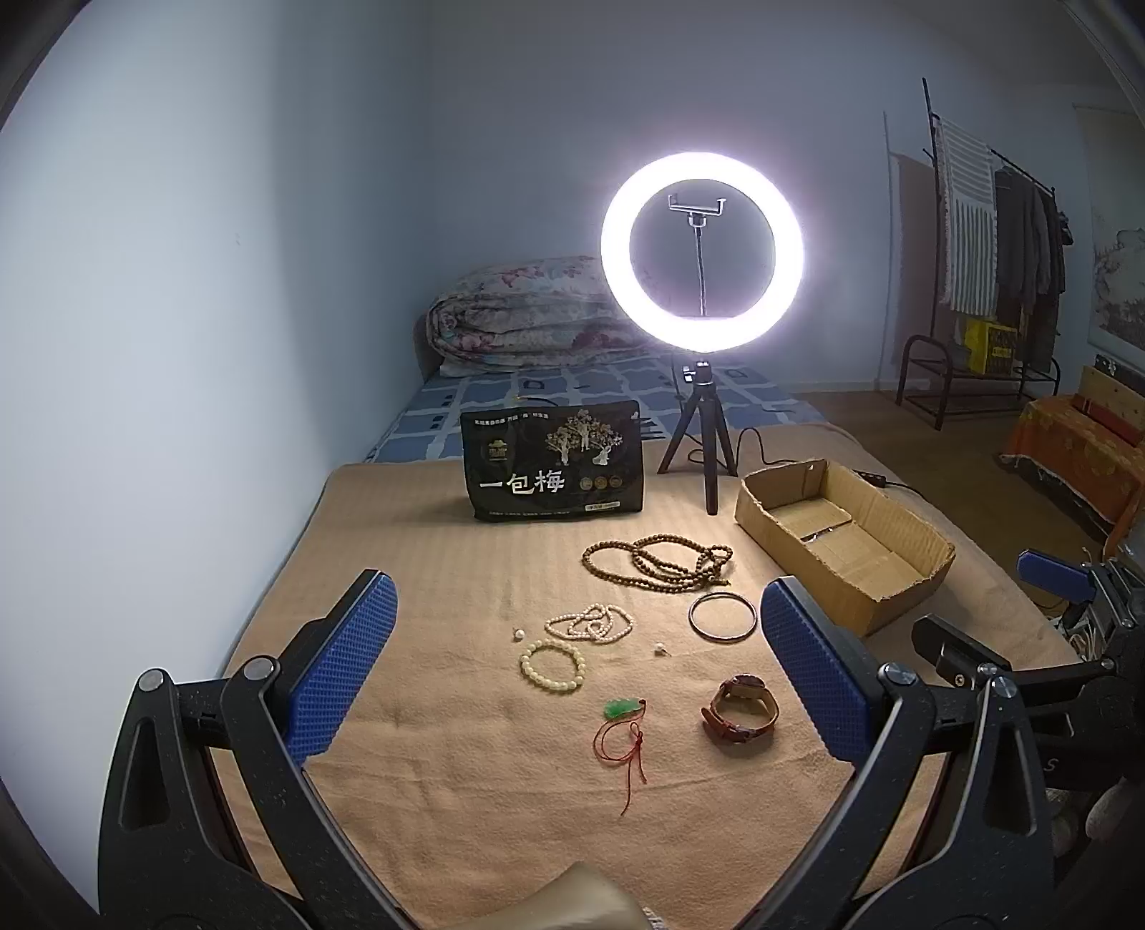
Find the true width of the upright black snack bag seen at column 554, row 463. 0.151 m
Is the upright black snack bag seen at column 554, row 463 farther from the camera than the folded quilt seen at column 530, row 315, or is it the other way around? The folded quilt
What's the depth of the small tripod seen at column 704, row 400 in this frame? 0.590 m
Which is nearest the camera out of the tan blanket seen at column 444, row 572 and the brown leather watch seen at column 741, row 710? The brown leather watch
